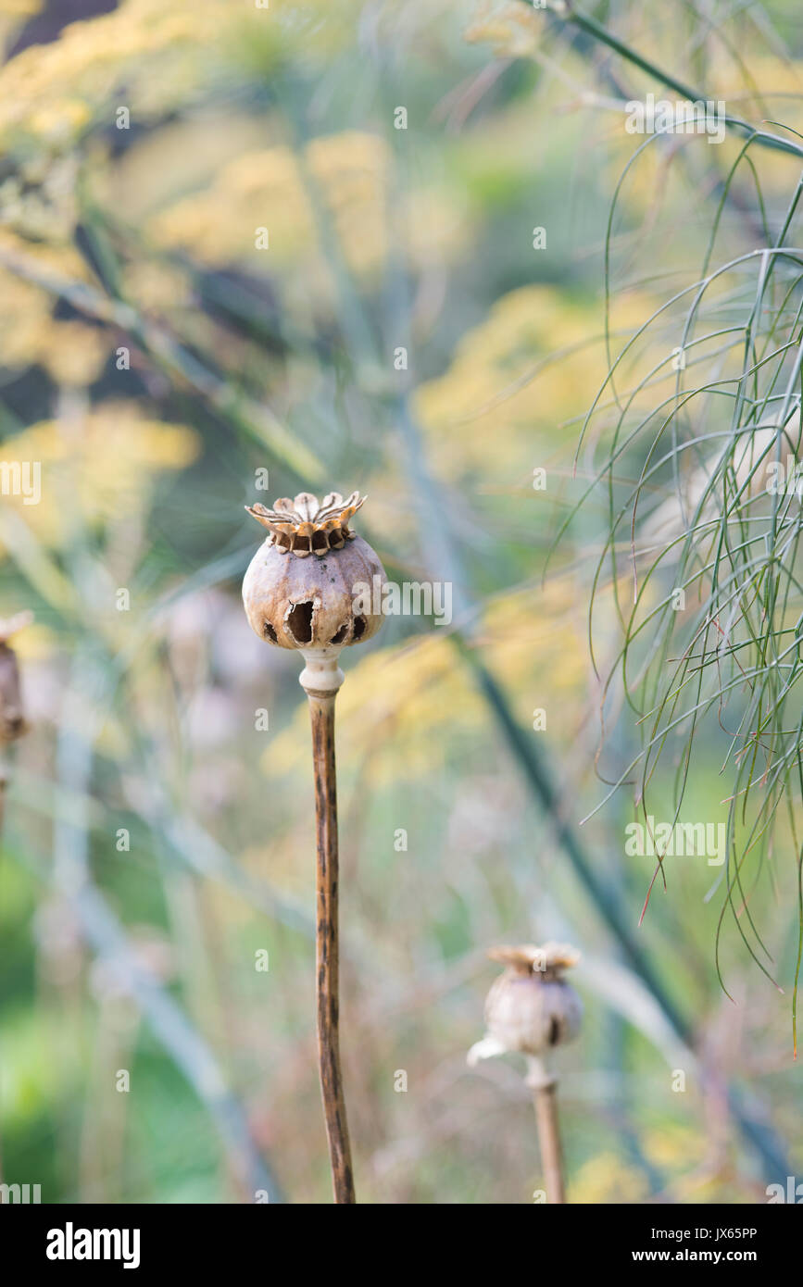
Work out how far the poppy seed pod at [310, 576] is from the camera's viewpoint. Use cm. 48.5 cm.
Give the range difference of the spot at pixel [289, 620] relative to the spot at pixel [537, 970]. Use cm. -9.8 cm.
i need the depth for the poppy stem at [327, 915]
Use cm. 48.6 cm.
